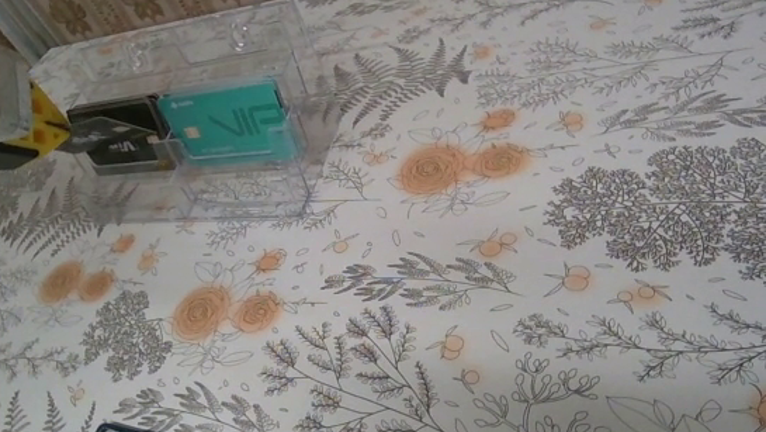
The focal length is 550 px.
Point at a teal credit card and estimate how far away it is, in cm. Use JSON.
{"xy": [234, 124], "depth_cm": 36.7}
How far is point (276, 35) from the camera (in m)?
0.540
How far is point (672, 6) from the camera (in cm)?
36.3
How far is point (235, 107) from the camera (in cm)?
35.7
